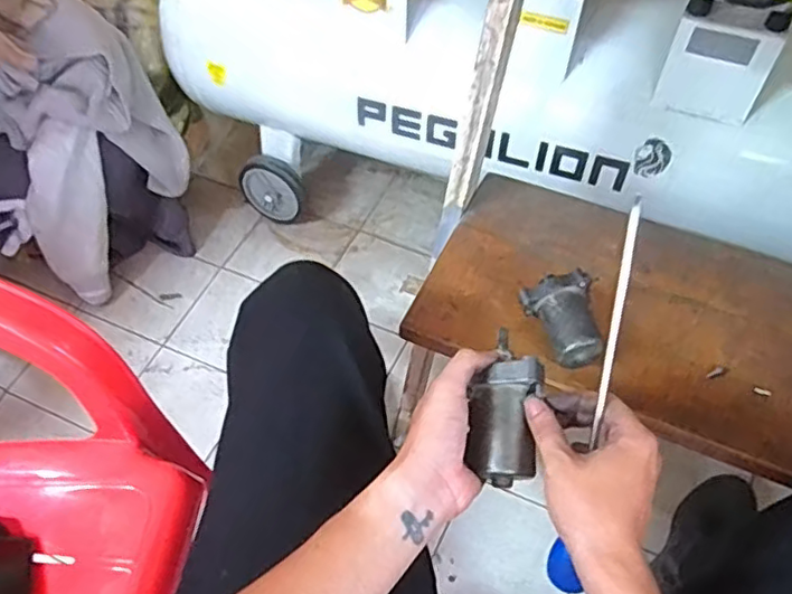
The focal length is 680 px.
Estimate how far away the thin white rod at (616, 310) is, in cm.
45.3
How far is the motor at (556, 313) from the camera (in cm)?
70.1
